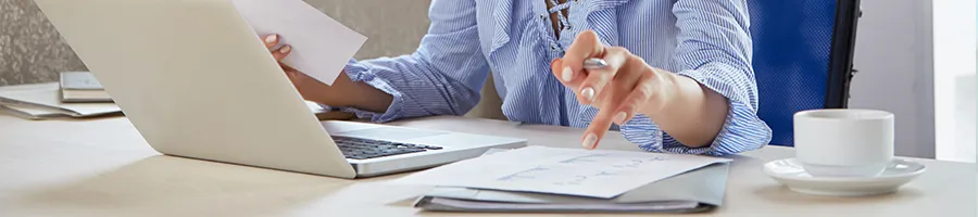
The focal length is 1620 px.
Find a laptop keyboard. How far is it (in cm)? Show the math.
Position in the image: (376, 148)
Endpoints: (336, 144), (441, 148)
Size in pixels = √((441 − 336)² + (148 − 144)²) = 105 px
Physical size ≈ 11.2 cm
Depth = focal length × physical size ÷ size in pixels = 1620 × 11.2 ÷ 105 = 172.8 cm
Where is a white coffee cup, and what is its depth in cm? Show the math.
Position in the image: (843, 141)
Endpoints: (794, 141), (892, 142)
Size in pixels = √((892 − 794)² + (142 − 141)²) = 98 px
Physical size ≈ 8.5 cm
Depth = focal length × physical size ÷ size in pixels = 1620 × 8.5 ÷ 98 = 140.5 cm
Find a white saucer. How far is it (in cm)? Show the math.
Position in the image: (843, 183)
Endpoints: (764, 171), (922, 173)
Size in pixels = √((922 − 764)² + (173 − 171)²) = 158 px
Physical size ≈ 13.8 cm
Depth = focal length × physical size ÷ size in pixels = 1620 × 13.8 ÷ 158 = 141.5 cm
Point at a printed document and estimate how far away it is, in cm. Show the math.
Position in the image: (562, 171)
Endpoints: (392, 181), (725, 162)
Size in pixels = √((725 − 392)² + (181 − 162)²) = 334 px
Physical size ≈ 30.8 cm
Depth = focal length × physical size ÷ size in pixels = 1620 × 30.8 ÷ 334 = 149.4 cm
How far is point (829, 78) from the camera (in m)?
2.23
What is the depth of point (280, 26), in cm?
176.9
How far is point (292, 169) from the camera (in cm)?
160.9
